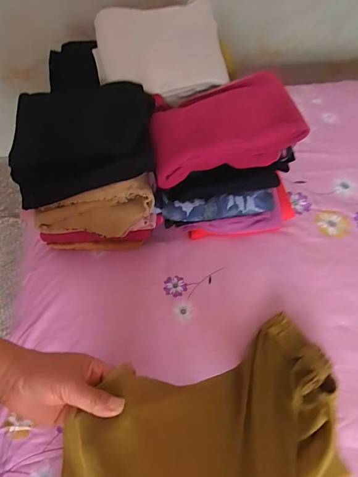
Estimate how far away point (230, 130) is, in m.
0.625
